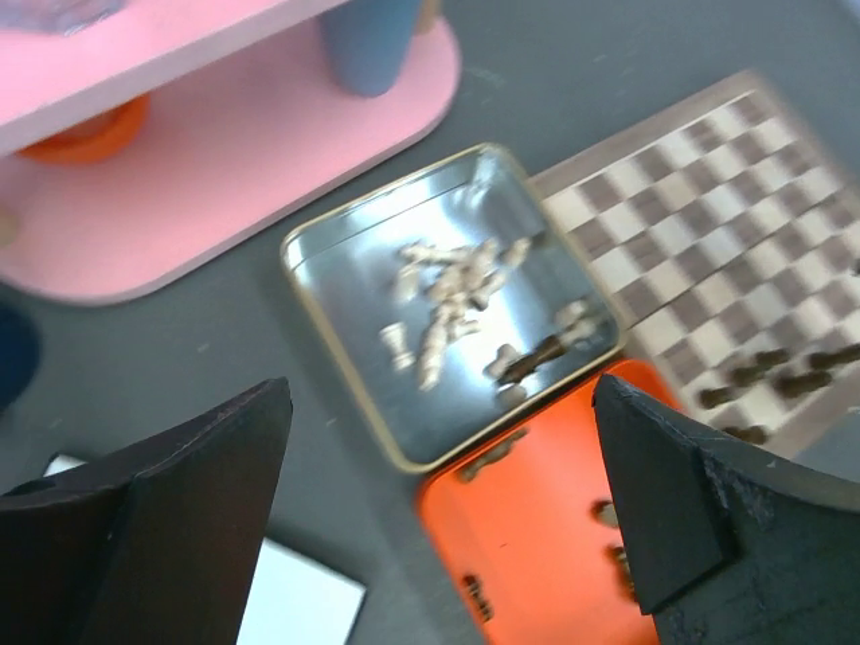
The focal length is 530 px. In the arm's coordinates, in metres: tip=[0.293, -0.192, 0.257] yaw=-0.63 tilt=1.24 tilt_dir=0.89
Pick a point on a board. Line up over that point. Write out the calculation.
Board: pixel (712, 215)
Where the gripper would land: (399, 460)
Error right in the image ~ 0.256 m
Error up in the image ~ 0.204 m
Image right, in the arm's axes = (cos(yaw), sin(yaw)) = (cos(-0.63), sin(-0.63)) = (0.808, -0.589)
Image up, in the arm's axes = (-sin(yaw), cos(yaw)) = (0.589, 0.808)
Move = error right * image right + error up * image up = 0.256 * (0.808, -0.589) + 0.204 * (0.589, 0.808) = (0.327, 0.014) m
New position = tip + move = (0.293, -0.192) + (0.327, 0.014) = (0.620, -0.178) m
Length of the move = sqrt(0.327**2 + 0.014**2) = 0.327 m
Already lined up (within 0.02 m)? 0.327 >= 0.02, so no
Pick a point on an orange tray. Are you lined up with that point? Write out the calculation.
Orange tray: pixel (515, 527)
Where the gripper would land: (399, 460)
Error right in the image ~ 0.085 m
Error up in the image ~ -0.038 m
Image right, in the arm's axes = (cos(yaw), sin(yaw)) = (cos(-0.63), sin(-0.63)) = (0.808, -0.589)
Image up, in the arm's axes = (-sin(yaw), cos(yaw)) = (0.589, 0.808)
Move = error right * image right + error up * image up = 0.085 * (0.808, -0.589) + (-0.038) * (0.589, 0.808) = (0.046, -0.081) m
New position = tip + move = (0.293, -0.192) + (0.046, -0.081) = (0.339, -0.273) m
Length of the move = sqrt(0.046**2 + (-0.081)**2) = 0.093 m
Lined up (within 0.02 m)? 0.093 >= 0.02, so no
